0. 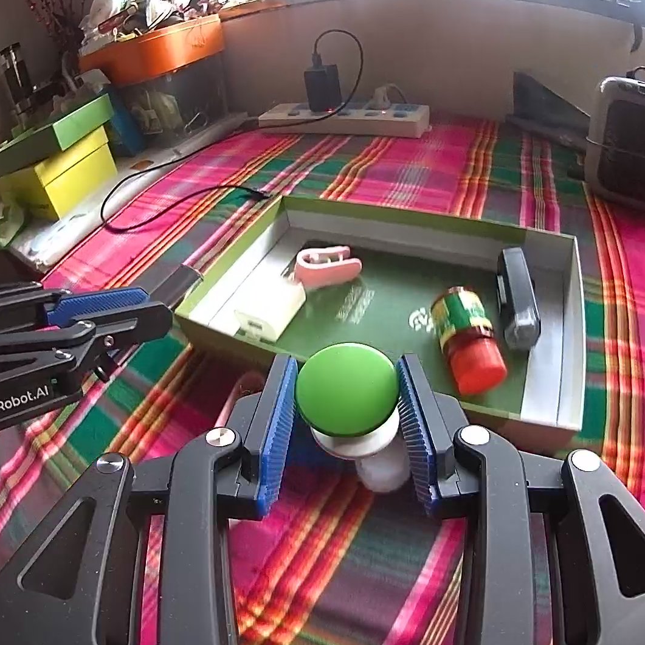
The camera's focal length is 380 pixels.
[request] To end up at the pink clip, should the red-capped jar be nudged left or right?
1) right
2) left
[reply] 2
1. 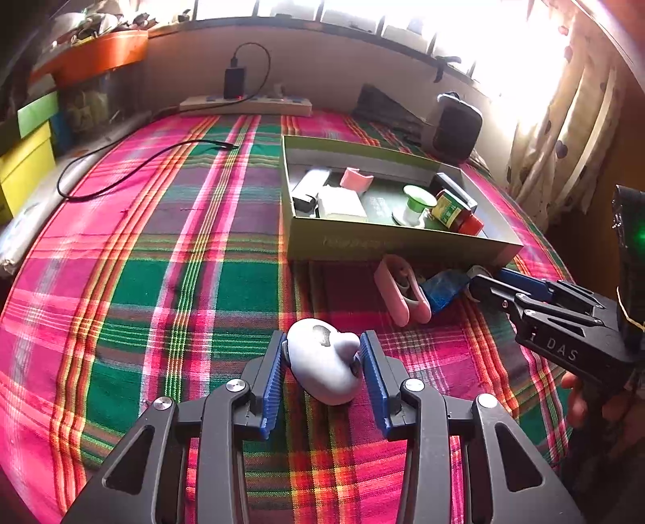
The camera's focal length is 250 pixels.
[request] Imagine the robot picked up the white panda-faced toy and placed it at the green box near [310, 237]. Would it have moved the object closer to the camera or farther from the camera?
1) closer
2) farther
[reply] 2
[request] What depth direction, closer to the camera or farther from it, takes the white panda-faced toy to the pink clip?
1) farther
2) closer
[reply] 1
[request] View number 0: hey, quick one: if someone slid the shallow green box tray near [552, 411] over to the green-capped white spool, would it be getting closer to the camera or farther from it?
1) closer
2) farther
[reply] 1
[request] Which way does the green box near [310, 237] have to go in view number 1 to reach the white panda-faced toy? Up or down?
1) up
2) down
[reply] 2
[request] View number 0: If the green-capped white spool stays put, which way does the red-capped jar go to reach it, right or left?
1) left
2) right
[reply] 1
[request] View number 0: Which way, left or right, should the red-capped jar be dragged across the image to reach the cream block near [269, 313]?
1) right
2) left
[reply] 2
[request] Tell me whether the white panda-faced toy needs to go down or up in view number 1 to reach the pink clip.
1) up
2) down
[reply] 1
